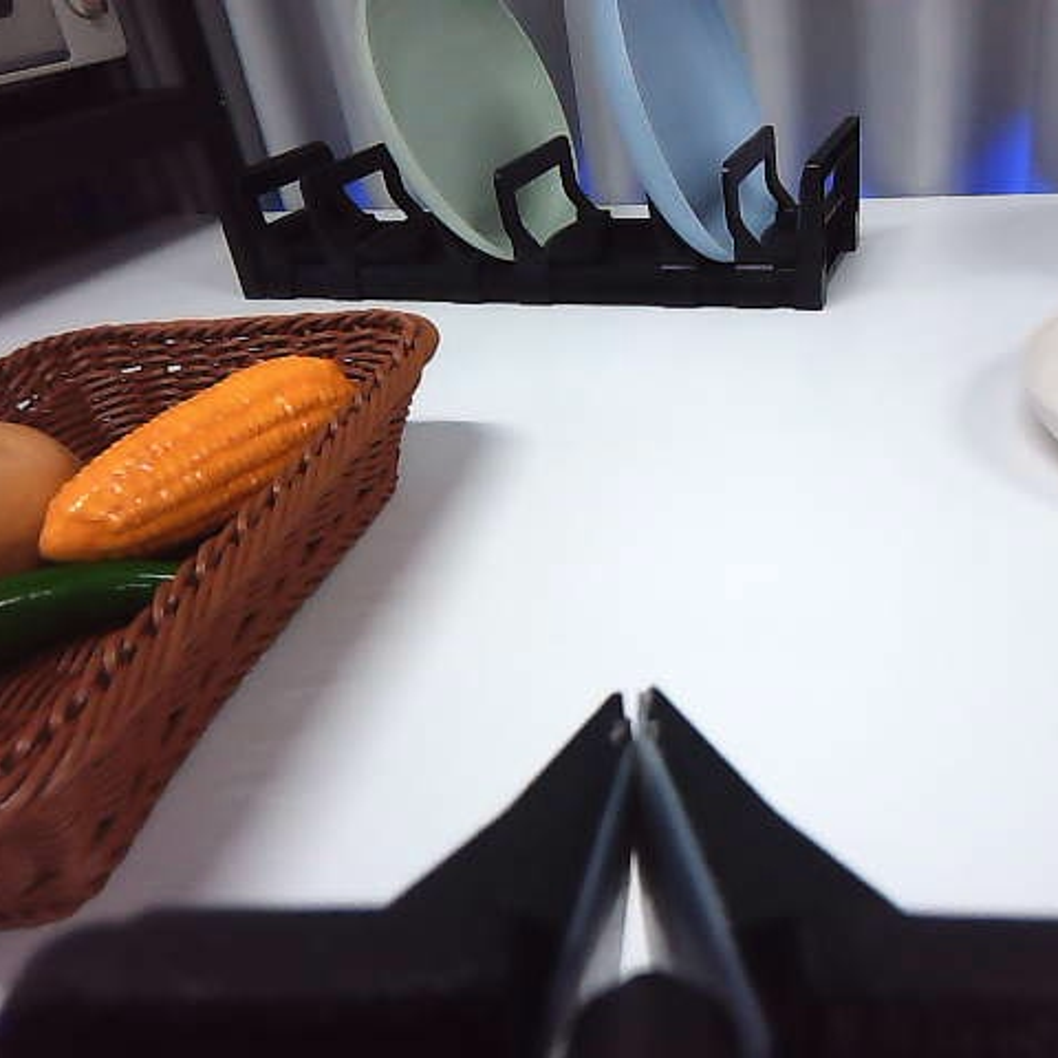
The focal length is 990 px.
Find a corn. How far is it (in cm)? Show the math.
Pixel: (203, 452)
Edges: (45, 556), (348, 374)
Apparent size = sqrt((348 - 45)^2 + (556 - 374)^2) = 353 px
True size ≈ 12.4 cm
Distance = focal length * true size / apparent size = 990 * 12.4 / 353 = 34.8 cm
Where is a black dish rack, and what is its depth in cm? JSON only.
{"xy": [556, 232], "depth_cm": 64.5}
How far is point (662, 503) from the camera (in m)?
0.383
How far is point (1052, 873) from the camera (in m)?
0.226
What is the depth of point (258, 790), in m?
0.274
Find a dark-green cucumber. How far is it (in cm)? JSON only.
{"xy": [25, 616], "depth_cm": 30.2}
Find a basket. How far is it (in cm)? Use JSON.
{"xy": [247, 554], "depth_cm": 27.1}
